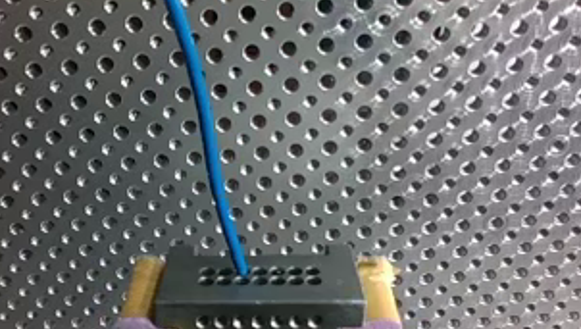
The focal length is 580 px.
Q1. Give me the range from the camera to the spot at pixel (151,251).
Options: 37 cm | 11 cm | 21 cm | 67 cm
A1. 37 cm

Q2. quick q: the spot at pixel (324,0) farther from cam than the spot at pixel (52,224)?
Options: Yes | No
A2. No

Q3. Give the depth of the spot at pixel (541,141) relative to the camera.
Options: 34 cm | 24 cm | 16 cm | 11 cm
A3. 34 cm

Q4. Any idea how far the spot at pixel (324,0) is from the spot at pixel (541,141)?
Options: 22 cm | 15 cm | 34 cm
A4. 15 cm

